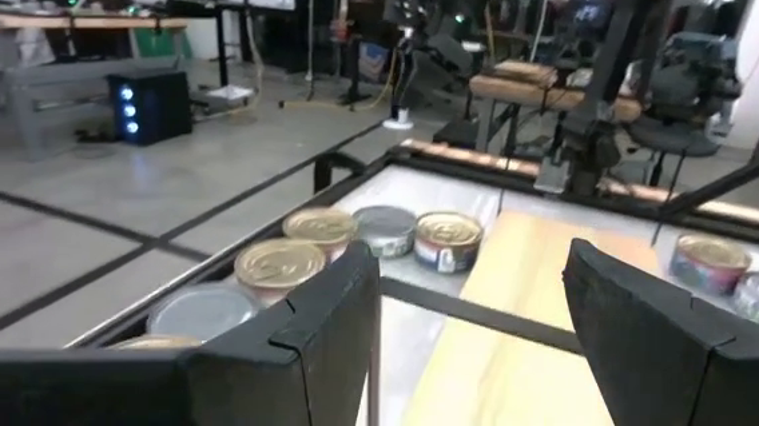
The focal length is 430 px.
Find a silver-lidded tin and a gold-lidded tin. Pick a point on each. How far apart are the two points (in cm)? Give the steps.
Silver-lidded tin: pixel (386, 223), depth ≈ 57.9 cm
Gold-lidded tin: pixel (448, 231), depth ≈ 54.4 cm
Gap in the image plane ≈ 8.1 cm
Depth gap = 57.9 − 54.4 = 3.5 cm
Distance = √(gap in the image plane² + depth gap²) = √(8.1² + 3.5²) = 8.8 cm
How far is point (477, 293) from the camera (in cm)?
43.2
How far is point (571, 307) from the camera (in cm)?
10.0
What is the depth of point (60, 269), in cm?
201.1
